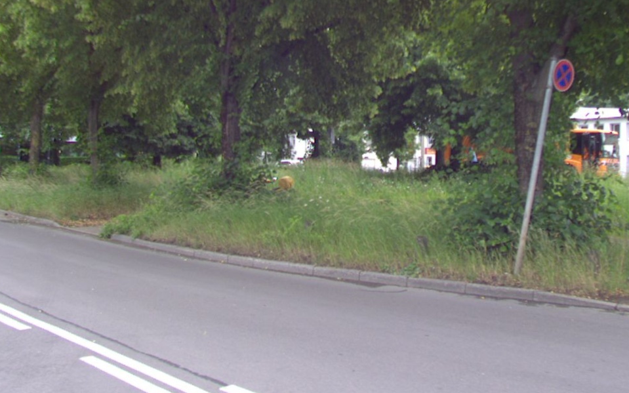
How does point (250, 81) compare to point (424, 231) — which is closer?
point (424, 231)

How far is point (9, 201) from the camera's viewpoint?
2497 centimetres

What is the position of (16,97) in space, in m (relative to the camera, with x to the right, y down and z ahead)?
(-13.39, -4.37, 29.52)

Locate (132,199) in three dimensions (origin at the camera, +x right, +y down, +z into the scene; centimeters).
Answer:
(-574, 6, 2090)

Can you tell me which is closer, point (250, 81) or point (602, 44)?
point (602, 44)

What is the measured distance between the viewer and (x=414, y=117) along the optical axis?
28643 mm

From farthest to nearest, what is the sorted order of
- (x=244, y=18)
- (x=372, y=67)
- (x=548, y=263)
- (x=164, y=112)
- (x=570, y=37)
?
(x=164, y=112)
(x=372, y=67)
(x=244, y=18)
(x=570, y=37)
(x=548, y=263)

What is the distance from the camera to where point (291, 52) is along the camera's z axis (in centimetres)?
1592

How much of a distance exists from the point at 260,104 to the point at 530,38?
720cm

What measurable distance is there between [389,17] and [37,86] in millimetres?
17005

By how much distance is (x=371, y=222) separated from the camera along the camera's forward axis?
11.7 m

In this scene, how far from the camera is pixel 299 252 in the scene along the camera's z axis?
11.2 m

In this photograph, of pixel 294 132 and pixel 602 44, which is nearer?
pixel 602 44

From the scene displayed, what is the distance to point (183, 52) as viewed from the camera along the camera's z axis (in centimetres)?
1627

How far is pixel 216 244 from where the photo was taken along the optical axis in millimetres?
12729

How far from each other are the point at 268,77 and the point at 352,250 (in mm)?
6636

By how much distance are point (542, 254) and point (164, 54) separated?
36.1ft

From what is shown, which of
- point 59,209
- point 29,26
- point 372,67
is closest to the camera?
point 372,67

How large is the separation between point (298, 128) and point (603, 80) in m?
27.7

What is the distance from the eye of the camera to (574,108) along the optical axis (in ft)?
34.0

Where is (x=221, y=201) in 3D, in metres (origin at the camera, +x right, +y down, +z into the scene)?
(-1.98, 0.09, 14.04)

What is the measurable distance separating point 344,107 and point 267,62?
3.68 metres

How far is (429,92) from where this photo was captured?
948 inches
